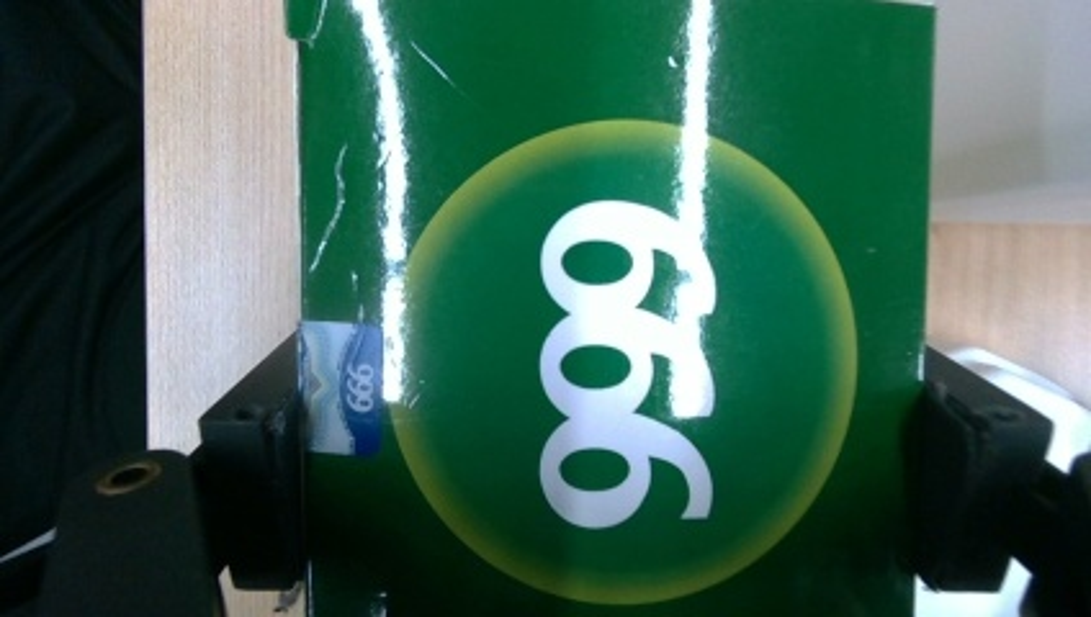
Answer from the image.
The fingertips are 6.8 cm off the work surface.
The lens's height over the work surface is 17.8 cm.
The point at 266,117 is 0.0 cm above the work surface.
